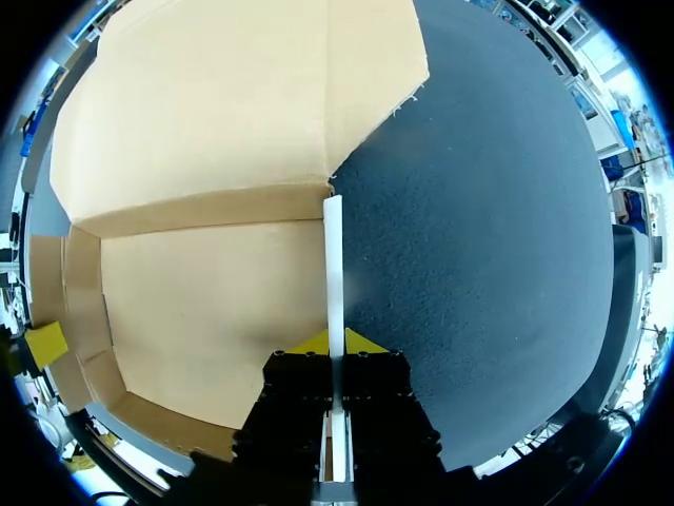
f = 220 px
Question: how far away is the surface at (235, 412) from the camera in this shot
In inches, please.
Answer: 4.0 in.

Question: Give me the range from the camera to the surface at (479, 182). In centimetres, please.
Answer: 11.7 cm.

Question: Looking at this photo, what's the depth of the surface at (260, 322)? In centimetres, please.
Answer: 10.8 cm.

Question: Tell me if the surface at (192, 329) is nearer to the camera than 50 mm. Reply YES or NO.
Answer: NO.

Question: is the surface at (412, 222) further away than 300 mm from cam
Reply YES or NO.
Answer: NO.

